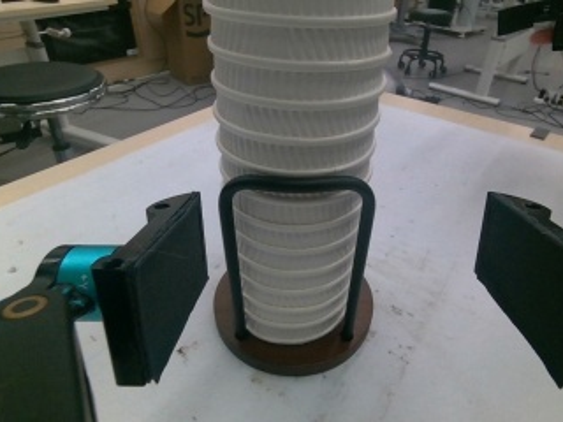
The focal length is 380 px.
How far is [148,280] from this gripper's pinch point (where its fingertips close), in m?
0.058

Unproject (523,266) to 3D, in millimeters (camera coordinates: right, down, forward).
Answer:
(55, 13, 82)

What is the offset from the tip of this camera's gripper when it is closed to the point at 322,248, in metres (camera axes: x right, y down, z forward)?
(0.002, 0.012, 0.075)

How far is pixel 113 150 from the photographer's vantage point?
495mm

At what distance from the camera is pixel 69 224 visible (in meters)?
0.346

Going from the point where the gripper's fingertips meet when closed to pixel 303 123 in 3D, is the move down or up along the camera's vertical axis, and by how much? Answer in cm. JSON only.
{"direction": "up", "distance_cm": 4.0}

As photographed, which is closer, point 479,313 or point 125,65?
point 479,313

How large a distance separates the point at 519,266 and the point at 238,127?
0.114 metres

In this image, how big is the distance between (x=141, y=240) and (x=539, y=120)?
274.4 centimetres

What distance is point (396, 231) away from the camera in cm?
33.9

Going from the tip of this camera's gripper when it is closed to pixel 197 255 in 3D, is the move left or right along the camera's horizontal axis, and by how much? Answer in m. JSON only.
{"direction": "left", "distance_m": 0.040}

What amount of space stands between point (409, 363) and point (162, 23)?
2.757 metres

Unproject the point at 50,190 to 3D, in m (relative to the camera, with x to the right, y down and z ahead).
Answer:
(-0.229, -0.020, 0.392)

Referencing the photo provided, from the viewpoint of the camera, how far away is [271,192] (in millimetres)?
171

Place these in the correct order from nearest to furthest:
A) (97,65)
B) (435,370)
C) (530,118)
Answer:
1. (435,370)
2. (530,118)
3. (97,65)

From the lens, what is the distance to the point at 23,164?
1729mm

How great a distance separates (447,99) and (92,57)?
2347 mm

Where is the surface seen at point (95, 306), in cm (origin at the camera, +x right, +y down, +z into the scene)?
(-3.5, 1.8, 7.5)

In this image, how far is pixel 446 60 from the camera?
10.432 ft

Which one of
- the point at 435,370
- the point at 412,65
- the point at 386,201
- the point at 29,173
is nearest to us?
the point at 435,370

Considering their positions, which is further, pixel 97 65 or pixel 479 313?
pixel 97 65

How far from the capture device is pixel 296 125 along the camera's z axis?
0.149 m

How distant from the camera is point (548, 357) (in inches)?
2.90

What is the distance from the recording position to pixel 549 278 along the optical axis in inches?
2.89

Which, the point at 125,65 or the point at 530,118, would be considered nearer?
the point at 530,118

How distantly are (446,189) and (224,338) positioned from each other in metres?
0.287
